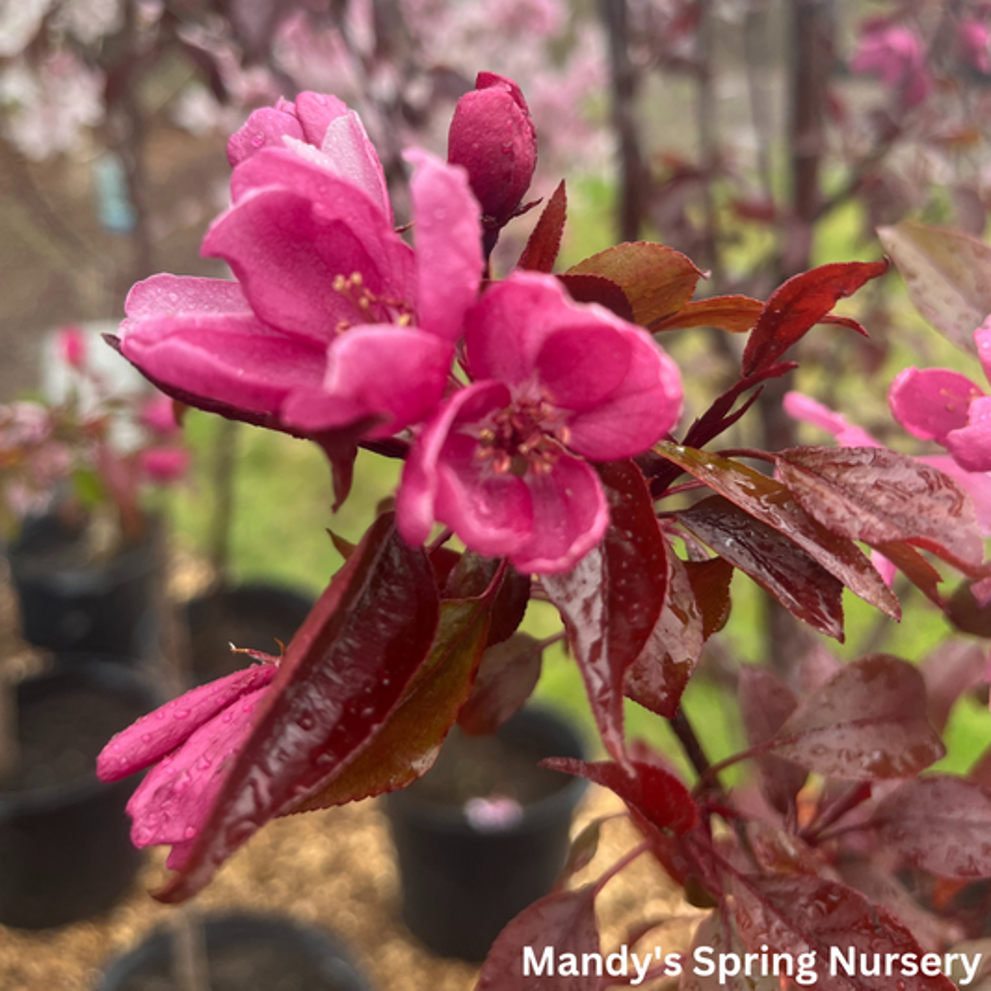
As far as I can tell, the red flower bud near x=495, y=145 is 19.0cm from the camera.
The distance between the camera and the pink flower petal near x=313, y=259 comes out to 17.8cm.
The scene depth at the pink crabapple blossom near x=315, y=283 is 18.0cm.
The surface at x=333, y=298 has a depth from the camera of 18.1cm.
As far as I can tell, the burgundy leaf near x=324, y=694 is 16.8cm from the camera.
